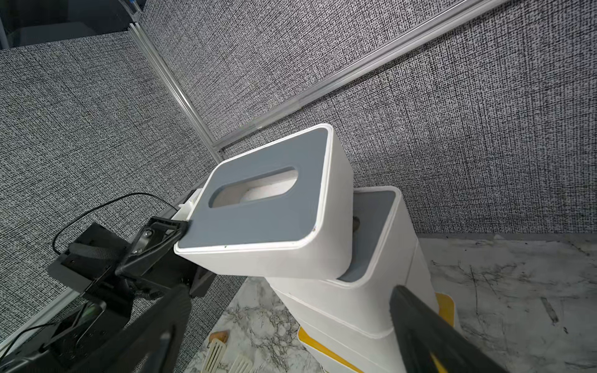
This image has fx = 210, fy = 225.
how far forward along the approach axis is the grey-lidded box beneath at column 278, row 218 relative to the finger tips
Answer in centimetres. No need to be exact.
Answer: 8 centimeters
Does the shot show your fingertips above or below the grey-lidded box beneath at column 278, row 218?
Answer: below
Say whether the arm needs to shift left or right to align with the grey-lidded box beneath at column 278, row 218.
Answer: left
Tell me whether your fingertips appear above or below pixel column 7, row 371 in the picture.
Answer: above
